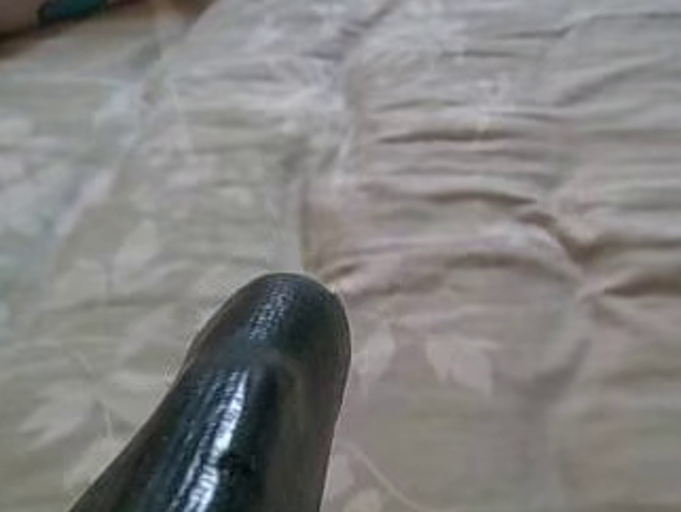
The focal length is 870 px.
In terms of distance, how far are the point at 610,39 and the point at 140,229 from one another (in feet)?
0.825

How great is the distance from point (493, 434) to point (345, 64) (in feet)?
0.786

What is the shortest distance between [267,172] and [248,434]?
338 mm

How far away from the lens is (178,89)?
18.15 inches

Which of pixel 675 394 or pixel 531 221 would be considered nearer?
pixel 675 394

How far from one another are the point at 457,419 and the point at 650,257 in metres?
0.105

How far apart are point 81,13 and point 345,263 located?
0.905ft

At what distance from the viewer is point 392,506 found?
10.66 inches

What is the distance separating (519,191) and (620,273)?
0.063 metres

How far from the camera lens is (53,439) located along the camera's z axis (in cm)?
32.0

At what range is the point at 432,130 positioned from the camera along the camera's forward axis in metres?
0.401

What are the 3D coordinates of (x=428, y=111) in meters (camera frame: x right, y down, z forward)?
(0.042, -0.070, 0.413)

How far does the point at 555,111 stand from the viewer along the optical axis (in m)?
0.397

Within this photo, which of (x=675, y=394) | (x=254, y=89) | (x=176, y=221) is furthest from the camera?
(x=254, y=89)

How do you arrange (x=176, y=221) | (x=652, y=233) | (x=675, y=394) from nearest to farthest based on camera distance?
(x=675, y=394) → (x=652, y=233) → (x=176, y=221)

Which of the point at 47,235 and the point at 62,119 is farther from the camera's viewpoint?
the point at 62,119

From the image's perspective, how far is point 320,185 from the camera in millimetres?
388

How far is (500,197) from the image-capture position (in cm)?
36.1

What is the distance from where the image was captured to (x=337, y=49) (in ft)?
1.522

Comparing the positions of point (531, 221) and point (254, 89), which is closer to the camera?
point (531, 221)

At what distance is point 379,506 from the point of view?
0.272m

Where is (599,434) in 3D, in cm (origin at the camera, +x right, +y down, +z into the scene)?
(8.6, 6.0, 27.3)

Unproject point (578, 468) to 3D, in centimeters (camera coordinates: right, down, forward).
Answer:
(7.7, 6.9, 26.7)
